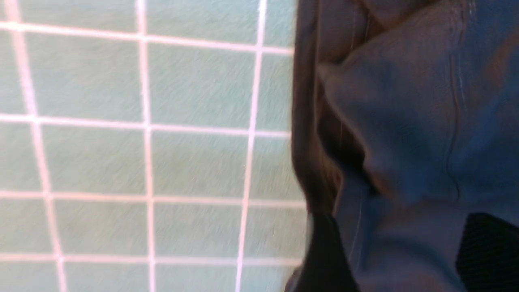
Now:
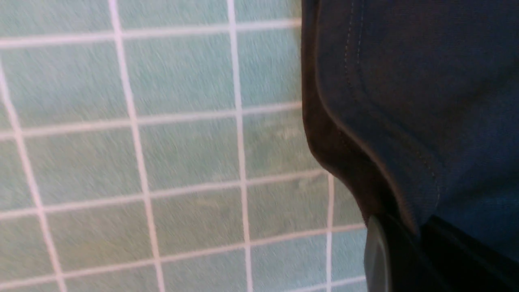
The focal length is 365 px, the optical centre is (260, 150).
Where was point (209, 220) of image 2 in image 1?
out of view
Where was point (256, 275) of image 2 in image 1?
out of view
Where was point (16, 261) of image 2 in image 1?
out of view
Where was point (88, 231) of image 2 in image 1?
out of view
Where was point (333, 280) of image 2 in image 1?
out of view
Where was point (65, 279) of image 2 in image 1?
out of view
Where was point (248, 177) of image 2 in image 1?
out of view
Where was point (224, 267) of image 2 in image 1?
out of view
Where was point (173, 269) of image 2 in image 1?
out of view
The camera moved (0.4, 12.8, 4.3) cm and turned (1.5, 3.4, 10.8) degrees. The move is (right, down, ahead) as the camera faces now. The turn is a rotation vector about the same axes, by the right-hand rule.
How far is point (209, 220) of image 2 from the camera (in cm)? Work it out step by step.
Same point in image 1: out of view, so can't triangulate
Depth by eye ≈ 19.3 cm
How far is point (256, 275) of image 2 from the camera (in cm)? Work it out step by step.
Same point in image 1: out of view, so can't triangulate
Depth by eye ≈ 21.3 cm
